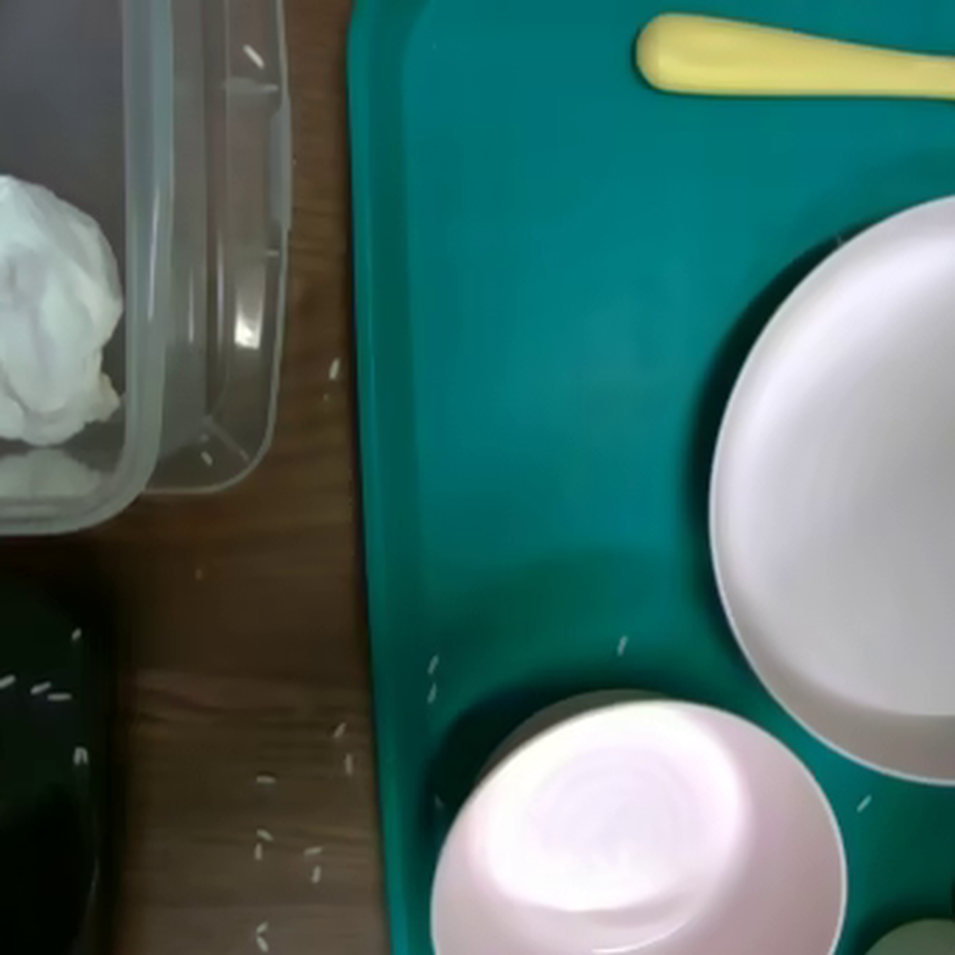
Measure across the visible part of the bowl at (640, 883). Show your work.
True span ≈ 11.6 cm
Edges: (445, 851), (841, 851)
Span in the image = 841 − 445 = 396 px
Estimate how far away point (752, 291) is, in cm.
28.7
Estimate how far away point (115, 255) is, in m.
0.26
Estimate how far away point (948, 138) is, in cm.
28.8
